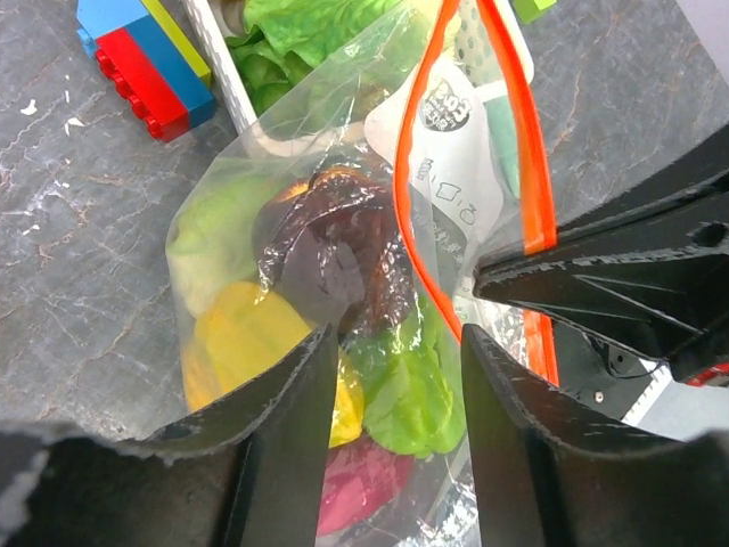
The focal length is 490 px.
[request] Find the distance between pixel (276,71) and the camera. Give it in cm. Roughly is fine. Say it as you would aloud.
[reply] thirty-one centimetres
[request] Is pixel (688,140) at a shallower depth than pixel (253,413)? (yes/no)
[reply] no
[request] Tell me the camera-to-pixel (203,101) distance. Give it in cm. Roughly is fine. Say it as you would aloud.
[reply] thirty-three centimetres
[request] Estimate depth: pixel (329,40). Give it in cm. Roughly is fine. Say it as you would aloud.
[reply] twenty-seven centimetres
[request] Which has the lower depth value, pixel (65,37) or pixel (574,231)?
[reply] pixel (574,231)
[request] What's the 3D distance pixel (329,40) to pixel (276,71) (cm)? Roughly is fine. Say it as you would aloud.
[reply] five centimetres
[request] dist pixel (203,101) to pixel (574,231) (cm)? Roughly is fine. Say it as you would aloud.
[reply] twenty-six centimetres
